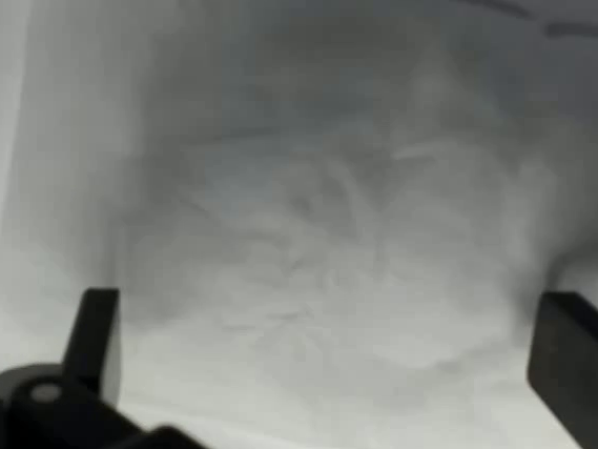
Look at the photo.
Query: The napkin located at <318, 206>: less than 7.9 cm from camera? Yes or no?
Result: no
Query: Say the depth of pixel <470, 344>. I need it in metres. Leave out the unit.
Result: 0.181
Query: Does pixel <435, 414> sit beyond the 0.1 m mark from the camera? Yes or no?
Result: yes
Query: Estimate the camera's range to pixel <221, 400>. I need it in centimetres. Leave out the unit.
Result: 18.8
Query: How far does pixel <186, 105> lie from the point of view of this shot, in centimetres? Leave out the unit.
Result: 15.8
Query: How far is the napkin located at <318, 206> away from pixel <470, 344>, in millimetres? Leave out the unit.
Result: 48
